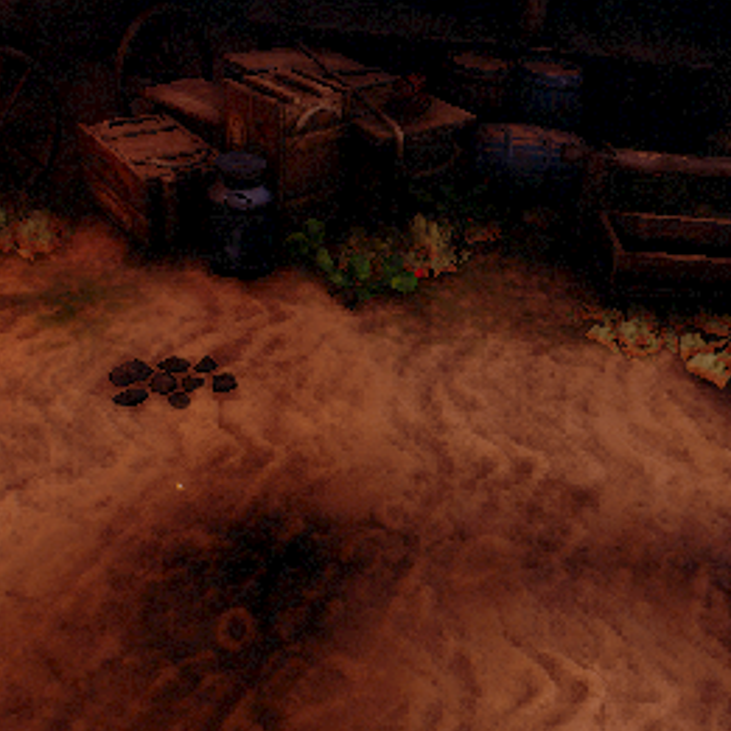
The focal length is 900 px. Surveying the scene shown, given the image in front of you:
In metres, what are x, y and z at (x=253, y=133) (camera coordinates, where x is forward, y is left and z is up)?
(6.30, 0.74, 1.61)

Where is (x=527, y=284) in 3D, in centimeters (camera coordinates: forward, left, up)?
(647, -122, 60)

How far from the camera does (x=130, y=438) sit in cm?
487

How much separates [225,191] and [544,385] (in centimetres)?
242

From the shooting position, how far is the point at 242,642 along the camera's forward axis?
3.85m

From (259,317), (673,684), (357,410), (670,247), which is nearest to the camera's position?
(673,684)

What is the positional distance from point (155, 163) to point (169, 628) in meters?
3.42

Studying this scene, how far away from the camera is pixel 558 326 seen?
6006 mm

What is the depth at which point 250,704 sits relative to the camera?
3588mm

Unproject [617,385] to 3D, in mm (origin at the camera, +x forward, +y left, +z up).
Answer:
(5478, -1601, -121)

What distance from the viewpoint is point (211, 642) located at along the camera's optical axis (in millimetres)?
3849

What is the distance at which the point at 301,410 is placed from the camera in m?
5.13

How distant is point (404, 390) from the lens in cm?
532

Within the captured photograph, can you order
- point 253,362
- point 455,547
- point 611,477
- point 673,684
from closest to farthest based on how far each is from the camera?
point 673,684
point 455,547
point 611,477
point 253,362

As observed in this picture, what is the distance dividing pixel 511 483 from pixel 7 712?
2483mm

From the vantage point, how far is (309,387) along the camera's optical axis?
5.30 meters

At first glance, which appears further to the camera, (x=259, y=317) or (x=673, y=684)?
(x=259, y=317)

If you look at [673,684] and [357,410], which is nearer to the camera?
[673,684]

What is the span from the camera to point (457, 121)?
6762 millimetres

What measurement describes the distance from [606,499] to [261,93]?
364 cm

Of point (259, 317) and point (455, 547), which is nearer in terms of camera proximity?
point (455, 547)

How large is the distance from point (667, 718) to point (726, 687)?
34 cm

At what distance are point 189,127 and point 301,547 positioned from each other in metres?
3.96
